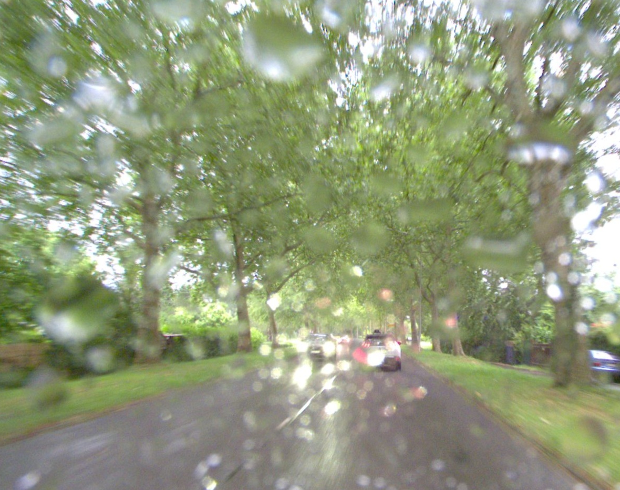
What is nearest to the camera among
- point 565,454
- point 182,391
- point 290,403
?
point 565,454

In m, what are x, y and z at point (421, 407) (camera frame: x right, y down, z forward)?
(2.19, 3.16, 9.57)

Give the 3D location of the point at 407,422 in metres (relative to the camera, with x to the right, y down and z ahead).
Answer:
(1.59, 2.86, 7.91)

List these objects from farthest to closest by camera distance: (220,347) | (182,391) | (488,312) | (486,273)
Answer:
(220,347), (488,312), (486,273), (182,391)

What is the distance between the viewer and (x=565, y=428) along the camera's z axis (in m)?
6.33

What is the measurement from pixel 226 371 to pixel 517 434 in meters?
13.3

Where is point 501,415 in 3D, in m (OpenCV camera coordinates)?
(3.28, 2.86, 8.08)

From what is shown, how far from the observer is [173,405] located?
10998 millimetres

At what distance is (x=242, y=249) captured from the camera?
37.1m

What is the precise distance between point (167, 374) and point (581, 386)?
1240cm

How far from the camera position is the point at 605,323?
22916mm

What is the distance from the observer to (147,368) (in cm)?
1904

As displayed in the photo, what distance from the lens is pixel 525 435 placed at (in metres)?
6.59

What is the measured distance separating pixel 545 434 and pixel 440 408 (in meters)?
3.18

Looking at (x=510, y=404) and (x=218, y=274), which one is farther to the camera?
(x=218, y=274)

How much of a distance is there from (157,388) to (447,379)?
27.3ft

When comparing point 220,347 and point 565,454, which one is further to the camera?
point 220,347

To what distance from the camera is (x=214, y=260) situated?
43.1 metres

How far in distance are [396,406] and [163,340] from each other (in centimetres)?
2848

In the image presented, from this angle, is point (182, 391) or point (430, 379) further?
point (430, 379)

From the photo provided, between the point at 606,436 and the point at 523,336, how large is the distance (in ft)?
108

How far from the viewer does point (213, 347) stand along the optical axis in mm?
44206

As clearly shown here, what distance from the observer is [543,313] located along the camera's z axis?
37.3 metres
